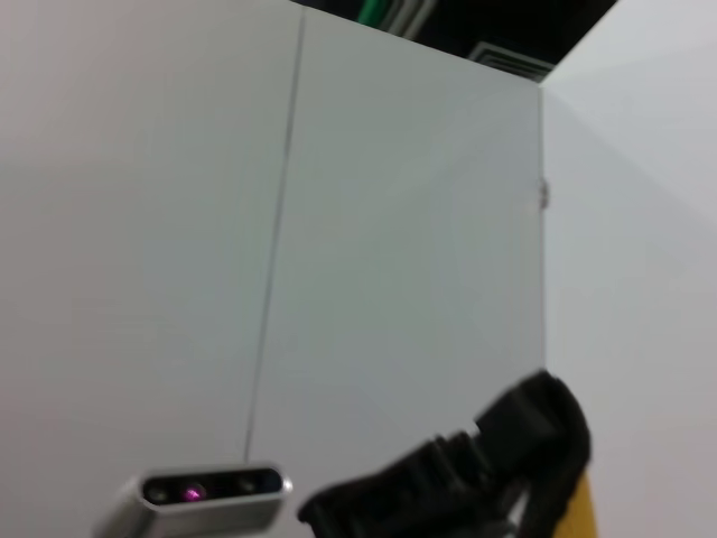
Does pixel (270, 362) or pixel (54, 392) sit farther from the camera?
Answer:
Pixel (270, 362).
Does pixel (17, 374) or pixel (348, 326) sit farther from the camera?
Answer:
Pixel (348, 326).
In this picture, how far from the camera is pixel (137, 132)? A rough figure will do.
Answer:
About 737 millimetres.
